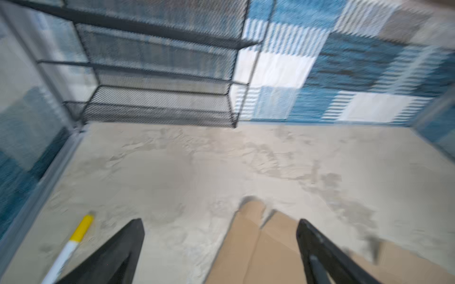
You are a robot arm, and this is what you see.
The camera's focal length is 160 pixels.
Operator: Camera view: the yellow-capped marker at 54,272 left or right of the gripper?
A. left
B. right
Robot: A
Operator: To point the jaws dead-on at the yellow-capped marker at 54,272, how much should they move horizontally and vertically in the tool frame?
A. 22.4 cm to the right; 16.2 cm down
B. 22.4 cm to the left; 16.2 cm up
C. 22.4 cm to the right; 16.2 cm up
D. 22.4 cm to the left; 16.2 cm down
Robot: D
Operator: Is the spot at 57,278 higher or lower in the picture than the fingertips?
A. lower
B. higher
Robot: A
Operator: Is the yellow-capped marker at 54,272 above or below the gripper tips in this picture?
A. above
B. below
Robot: B
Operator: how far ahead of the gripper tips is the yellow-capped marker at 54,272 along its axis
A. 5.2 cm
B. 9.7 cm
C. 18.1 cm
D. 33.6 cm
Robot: A
